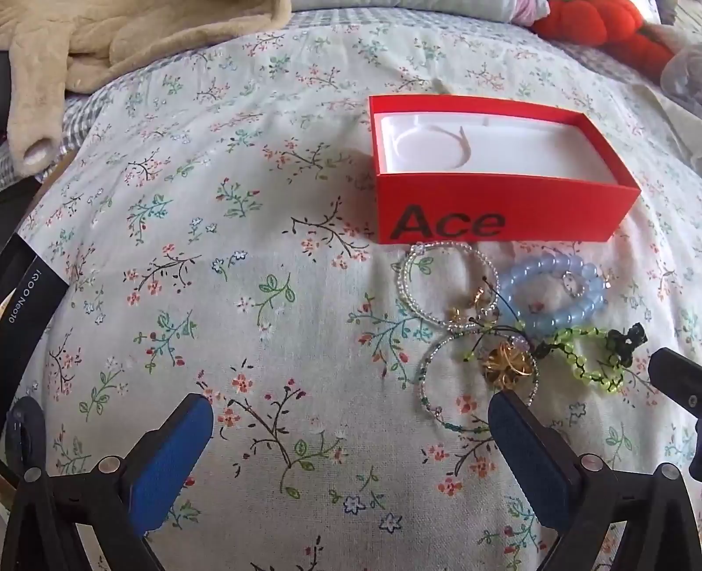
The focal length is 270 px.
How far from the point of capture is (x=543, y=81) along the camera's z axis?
0.330 m

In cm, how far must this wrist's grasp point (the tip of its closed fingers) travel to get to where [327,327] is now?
4.8

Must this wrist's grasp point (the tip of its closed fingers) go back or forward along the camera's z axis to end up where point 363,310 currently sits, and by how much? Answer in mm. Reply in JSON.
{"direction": "forward", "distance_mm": 48}

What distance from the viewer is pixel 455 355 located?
0.161 metres

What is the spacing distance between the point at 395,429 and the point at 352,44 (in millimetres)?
458

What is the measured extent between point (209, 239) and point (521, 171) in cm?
21.4

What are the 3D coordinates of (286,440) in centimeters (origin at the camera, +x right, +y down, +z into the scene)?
(-3.1, 6.9, 14.1)

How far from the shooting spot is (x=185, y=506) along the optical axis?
0.388 feet

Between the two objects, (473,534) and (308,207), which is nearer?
(473,534)

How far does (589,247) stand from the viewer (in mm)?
186

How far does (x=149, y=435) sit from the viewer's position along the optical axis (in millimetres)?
72

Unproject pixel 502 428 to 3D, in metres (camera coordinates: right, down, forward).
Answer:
(0.049, 0.043, 0.090)

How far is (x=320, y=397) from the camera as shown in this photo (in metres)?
0.153

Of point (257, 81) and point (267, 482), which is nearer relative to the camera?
point (267, 482)

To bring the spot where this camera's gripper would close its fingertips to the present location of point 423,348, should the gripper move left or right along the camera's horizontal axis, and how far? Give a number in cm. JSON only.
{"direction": "right", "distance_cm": 3.8}

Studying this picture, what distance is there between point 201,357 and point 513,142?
0.248 meters

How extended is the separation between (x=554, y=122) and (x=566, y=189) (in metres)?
0.097

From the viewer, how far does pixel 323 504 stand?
12.2 centimetres

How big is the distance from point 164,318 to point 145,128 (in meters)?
0.348

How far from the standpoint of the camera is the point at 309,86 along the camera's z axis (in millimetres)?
354

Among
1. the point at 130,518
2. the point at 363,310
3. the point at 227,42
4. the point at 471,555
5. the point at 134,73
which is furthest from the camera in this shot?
the point at 134,73

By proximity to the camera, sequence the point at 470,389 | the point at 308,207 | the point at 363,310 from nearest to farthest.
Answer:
the point at 470,389, the point at 363,310, the point at 308,207

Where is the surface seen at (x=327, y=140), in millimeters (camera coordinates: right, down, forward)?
(-21, -135, 258)

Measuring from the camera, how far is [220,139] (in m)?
0.271

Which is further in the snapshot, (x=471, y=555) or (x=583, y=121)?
(x=583, y=121)

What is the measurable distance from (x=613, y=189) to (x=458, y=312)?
0.426 feet

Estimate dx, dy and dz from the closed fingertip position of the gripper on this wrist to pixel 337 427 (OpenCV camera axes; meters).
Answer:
(-0.006, 0.028, 0.013)
